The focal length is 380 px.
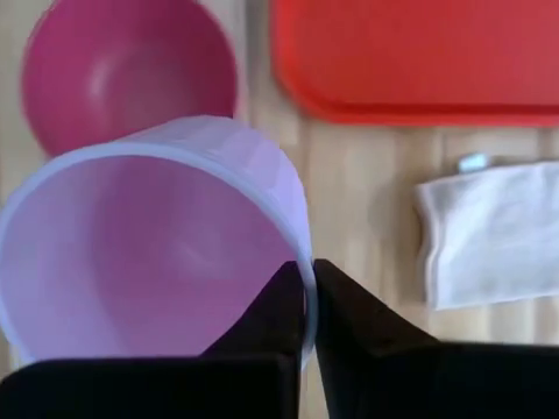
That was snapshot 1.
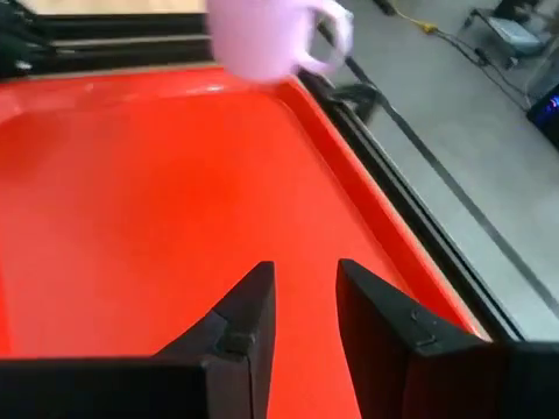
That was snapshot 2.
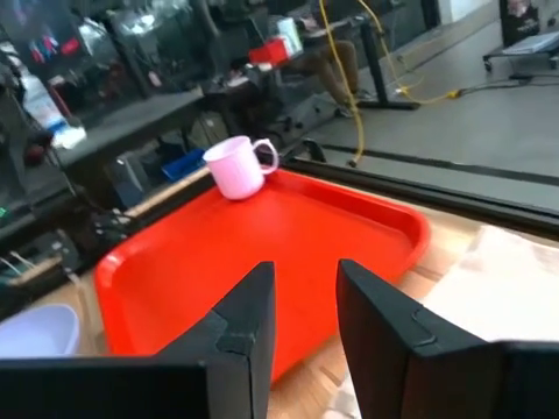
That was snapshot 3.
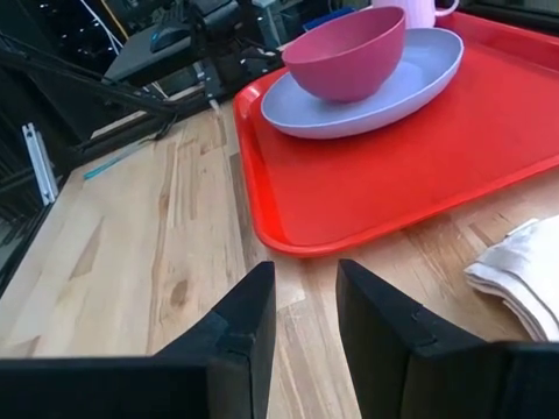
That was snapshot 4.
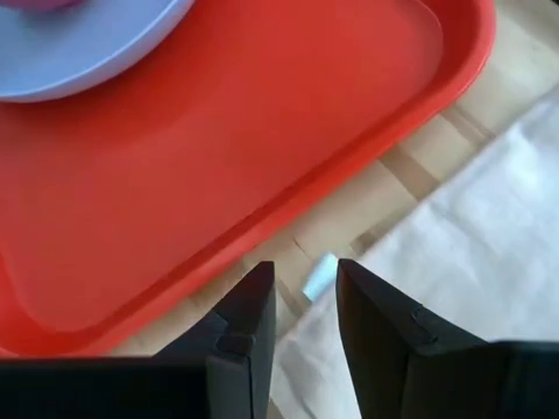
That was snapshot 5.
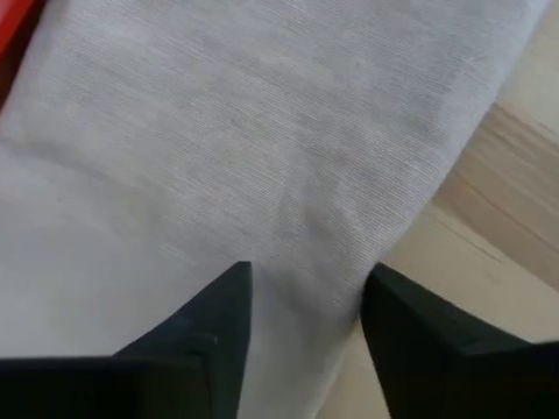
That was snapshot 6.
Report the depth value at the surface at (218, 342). 6.5 centimetres
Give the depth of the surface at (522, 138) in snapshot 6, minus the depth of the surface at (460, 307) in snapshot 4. -15.0 centimetres
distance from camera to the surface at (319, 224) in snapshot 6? 10.0 centimetres
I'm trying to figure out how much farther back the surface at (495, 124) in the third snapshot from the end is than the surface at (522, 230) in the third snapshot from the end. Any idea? 11.2 centimetres
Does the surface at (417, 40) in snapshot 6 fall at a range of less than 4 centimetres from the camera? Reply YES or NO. NO
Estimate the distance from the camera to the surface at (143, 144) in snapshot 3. 102.1 centimetres
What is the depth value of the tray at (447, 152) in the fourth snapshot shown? 35.6 centimetres
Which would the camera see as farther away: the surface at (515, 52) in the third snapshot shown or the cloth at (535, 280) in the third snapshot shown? the surface at (515, 52) in the third snapshot shown
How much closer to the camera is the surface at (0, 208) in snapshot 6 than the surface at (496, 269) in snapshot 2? 151.7 centimetres
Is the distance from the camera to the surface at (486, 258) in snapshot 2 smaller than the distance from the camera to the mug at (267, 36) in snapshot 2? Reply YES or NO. NO
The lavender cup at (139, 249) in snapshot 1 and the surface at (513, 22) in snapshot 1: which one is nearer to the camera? the lavender cup at (139, 249) in snapshot 1
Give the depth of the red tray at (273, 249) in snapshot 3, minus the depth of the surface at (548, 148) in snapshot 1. 14.8 centimetres
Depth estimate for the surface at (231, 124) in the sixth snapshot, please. 10.6 centimetres
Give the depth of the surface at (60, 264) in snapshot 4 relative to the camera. 46.3 centimetres
